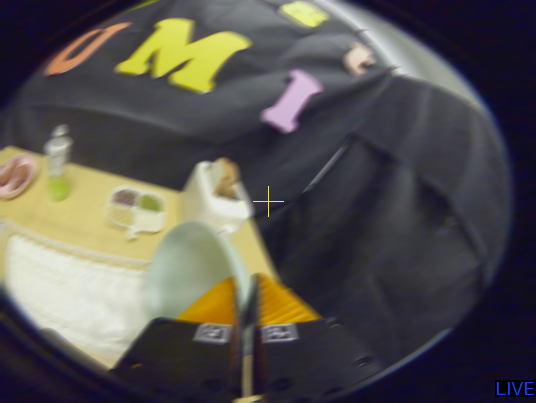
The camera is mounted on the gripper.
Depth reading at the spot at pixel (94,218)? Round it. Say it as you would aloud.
Twenty-nine centimetres

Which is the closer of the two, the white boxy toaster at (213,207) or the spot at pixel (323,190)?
The white boxy toaster at (213,207)

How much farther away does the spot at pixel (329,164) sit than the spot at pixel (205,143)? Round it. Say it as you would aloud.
Thirty-two centimetres

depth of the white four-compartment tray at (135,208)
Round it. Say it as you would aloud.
Forty centimetres

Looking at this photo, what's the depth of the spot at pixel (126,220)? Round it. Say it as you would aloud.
Thirty-five centimetres

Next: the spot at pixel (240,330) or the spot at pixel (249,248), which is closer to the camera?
The spot at pixel (240,330)

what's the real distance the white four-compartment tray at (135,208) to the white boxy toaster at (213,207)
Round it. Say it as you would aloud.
Twenty-four centimetres

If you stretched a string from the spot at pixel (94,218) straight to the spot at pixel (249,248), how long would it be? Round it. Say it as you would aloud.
Forty-eight centimetres

